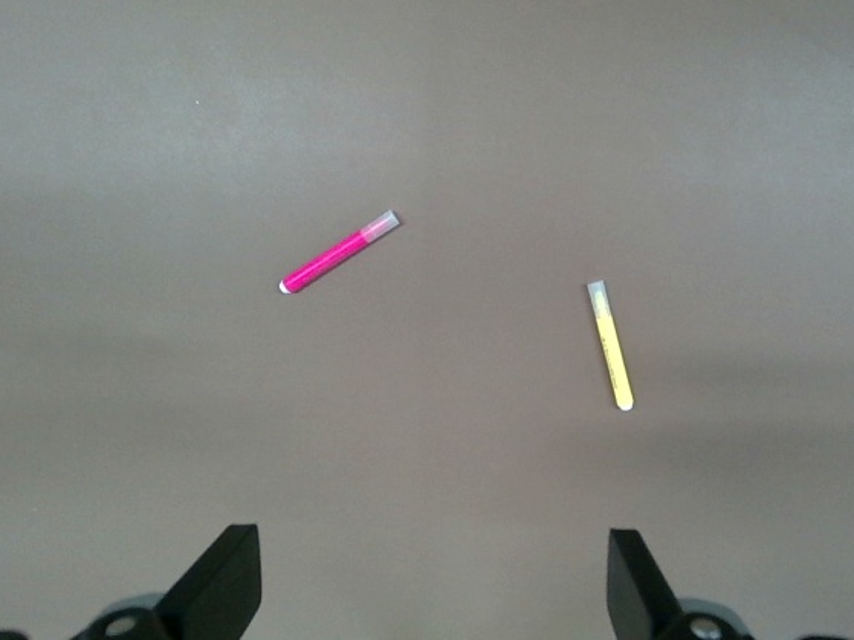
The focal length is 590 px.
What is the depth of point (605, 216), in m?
0.570
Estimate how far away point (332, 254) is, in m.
0.576
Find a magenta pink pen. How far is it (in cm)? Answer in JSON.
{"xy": [385, 223], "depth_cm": 57.2}
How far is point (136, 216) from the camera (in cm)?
57.8
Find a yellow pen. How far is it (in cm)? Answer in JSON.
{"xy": [599, 294], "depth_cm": 58.1}
